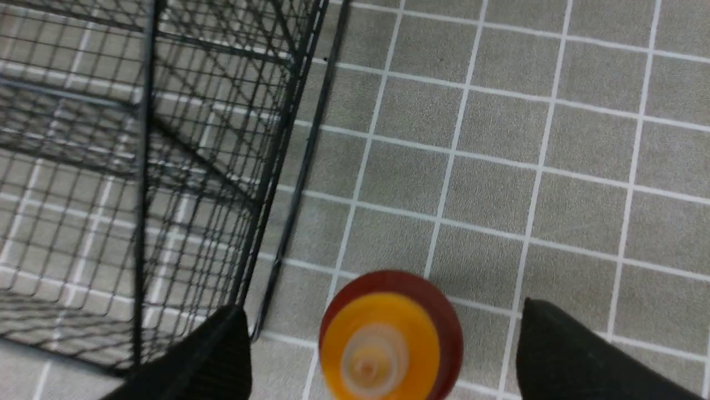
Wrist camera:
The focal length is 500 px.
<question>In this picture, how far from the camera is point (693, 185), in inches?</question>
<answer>11.8 in</answer>
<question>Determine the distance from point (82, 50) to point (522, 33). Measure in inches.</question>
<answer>11.2 in</answer>
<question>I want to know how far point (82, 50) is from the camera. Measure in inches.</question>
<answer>13.0 in</answer>
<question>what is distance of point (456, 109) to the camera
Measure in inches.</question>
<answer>12.4 in</answer>
